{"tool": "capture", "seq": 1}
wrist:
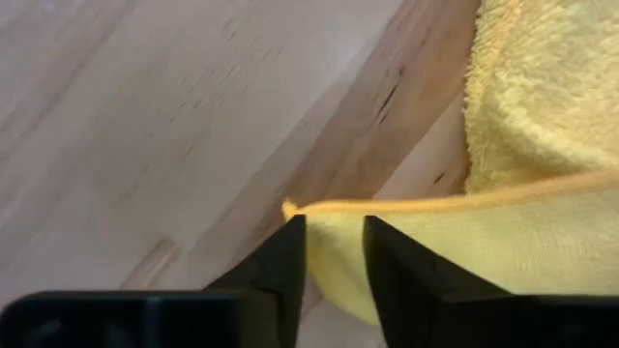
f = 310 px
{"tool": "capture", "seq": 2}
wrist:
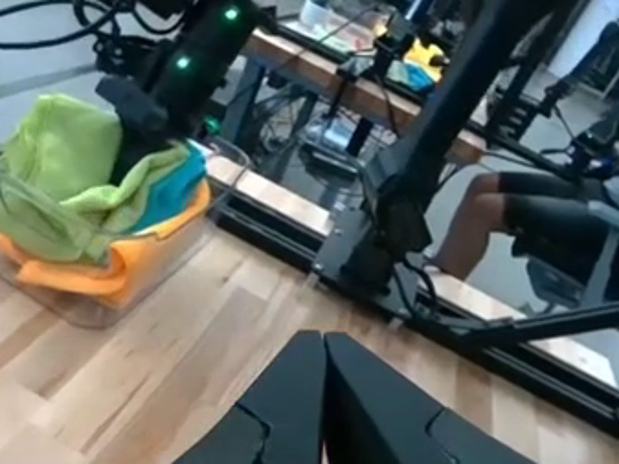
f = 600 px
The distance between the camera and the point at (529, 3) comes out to 0.535 m.
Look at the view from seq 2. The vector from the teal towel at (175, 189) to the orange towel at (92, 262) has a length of 0.107 m.
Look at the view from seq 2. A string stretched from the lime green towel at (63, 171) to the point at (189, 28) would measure 0.161 m.
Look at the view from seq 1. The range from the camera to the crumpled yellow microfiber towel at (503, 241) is 0.113 m.
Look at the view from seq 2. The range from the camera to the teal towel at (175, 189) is 0.523 m.
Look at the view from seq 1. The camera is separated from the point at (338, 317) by 0.140 m.
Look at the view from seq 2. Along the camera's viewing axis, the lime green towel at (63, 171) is 0.487 m out.
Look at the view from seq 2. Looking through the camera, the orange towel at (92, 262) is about 0.450 m away.
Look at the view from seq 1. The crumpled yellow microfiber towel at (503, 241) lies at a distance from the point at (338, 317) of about 0.075 m.
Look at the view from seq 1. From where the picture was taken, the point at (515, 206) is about 0.112 m away.
